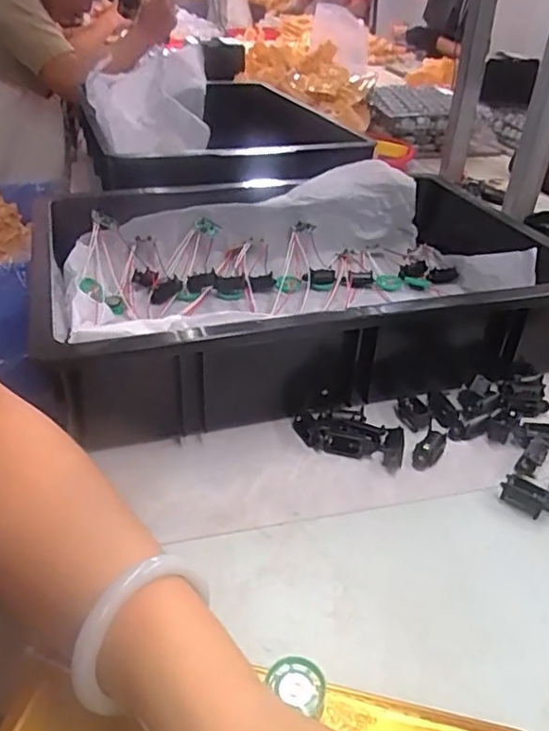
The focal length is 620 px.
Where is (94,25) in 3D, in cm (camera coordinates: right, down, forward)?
(-41.1, -77.5, 140.5)

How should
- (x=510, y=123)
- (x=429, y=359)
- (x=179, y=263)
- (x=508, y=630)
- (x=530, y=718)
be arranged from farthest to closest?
(x=510, y=123)
(x=179, y=263)
(x=429, y=359)
(x=508, y=630)
(x=530, y=718)

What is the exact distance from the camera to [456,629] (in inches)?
13.04

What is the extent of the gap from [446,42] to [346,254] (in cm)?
204.6

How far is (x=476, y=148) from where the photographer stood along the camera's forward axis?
1186mm

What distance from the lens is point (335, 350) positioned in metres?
0.52

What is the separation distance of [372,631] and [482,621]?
0.06 m

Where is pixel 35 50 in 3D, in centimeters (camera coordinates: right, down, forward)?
(-46.2, -60.9, 119.3)

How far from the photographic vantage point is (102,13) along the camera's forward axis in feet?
4.50

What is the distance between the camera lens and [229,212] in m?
0.64

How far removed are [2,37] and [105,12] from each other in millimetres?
263

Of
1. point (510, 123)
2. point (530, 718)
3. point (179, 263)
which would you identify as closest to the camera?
point (530, 718)

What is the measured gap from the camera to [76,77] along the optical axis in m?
1.21

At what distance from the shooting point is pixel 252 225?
0.65 meters

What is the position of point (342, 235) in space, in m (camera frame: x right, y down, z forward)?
(0.078, -0.150, 0.710)

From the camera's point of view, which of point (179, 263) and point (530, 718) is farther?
point (179, 263)

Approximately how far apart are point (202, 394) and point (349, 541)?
0.14 metres

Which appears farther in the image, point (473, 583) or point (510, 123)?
point (510, 123)

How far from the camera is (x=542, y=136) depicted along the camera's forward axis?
0.78 m

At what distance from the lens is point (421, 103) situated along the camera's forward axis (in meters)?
1.15

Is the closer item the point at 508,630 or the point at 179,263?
the point at 508,630

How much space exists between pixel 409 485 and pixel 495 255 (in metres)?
0.28

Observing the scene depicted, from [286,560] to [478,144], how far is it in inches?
41.27
